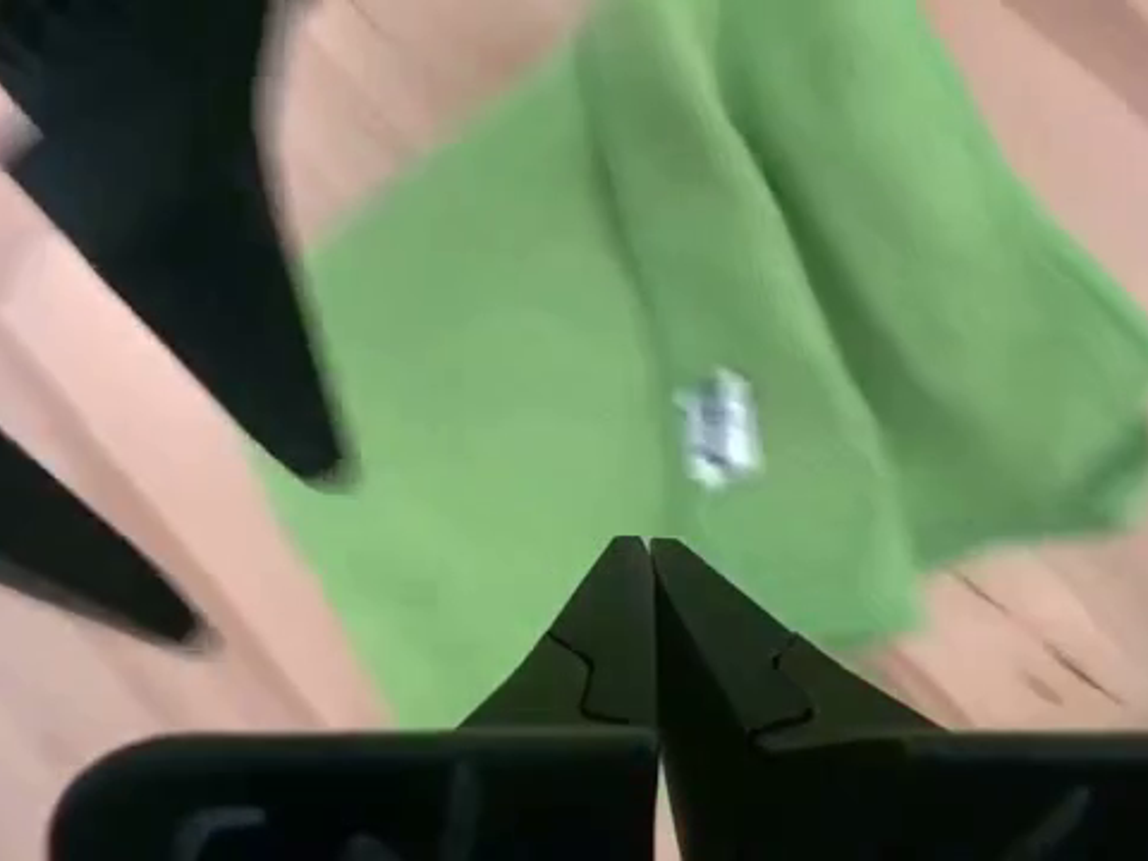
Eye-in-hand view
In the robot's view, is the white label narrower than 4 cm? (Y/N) Y
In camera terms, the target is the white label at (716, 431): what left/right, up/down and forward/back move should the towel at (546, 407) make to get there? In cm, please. 4.2 to the right; 0.6 down; 1.6 back
